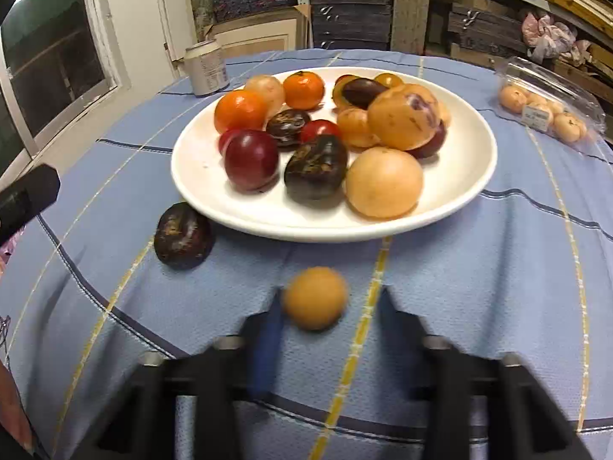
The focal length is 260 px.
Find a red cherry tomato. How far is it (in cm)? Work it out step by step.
Location: (321, 127)
Edge pixels: (299, 133), (338, 127)
Size in the image = √((338 - 299)² + (133 - 127)²) = 39 px
Actual size ≈ 2.8 cm
Distance = focal length × actual size / size in the image = 260 × 2.8 / 39 = 18.7 cm
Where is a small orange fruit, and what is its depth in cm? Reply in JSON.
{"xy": [305, 88], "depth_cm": 22.8}
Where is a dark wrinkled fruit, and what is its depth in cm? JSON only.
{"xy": [185, 239], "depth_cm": 13.5}
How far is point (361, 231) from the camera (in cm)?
10.9
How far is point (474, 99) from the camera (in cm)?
29.0
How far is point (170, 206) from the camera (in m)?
0.184
